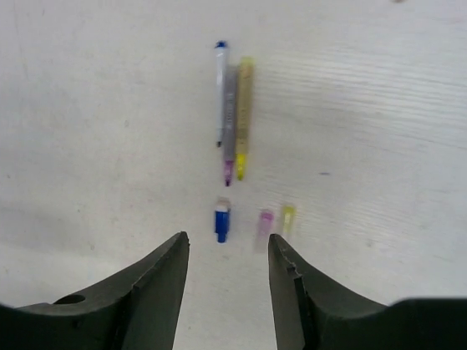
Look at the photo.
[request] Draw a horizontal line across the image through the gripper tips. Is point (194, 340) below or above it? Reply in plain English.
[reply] Point (194, 340) appears below the gripper tips in the image.
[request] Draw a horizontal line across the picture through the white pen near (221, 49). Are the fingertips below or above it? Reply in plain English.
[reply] The fingertips appear below the white pen near (221, 49) in the picture.
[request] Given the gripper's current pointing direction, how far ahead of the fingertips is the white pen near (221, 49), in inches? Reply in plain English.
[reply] The approach-axis offset between the TCP and the white pen near (221, 49) is 7.7 inches.
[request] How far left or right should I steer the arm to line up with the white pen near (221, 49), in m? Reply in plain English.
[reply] With respect to the gripper tips, the lateral displacement of the white pen near (221, 49) is 0.012 metres left.
